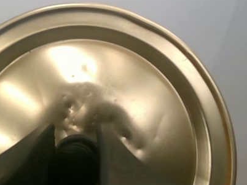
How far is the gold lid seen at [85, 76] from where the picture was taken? Estimated at 14.4 cm.
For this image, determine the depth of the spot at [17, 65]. Its depth is about 14.2 cm.
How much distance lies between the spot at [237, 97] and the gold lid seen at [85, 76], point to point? Roughly 54.1 cm in a straight line.
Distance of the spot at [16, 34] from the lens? Somewhere near 13.6 cm.
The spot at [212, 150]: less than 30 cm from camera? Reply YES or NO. YES.
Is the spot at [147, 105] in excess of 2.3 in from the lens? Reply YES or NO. YES.
